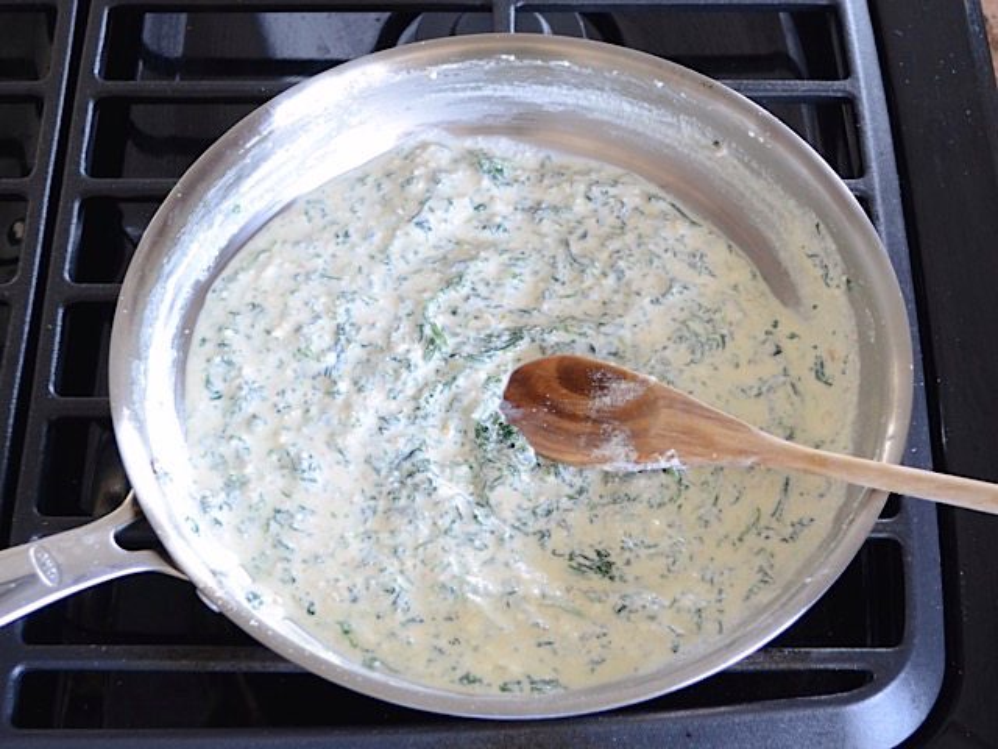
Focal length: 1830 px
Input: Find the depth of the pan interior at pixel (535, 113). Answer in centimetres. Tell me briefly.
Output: The camera is separated from the pan interior at pixel (535, 113) by 71.0 centimetres.
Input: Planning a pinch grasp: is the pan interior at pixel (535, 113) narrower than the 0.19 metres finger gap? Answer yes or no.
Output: no
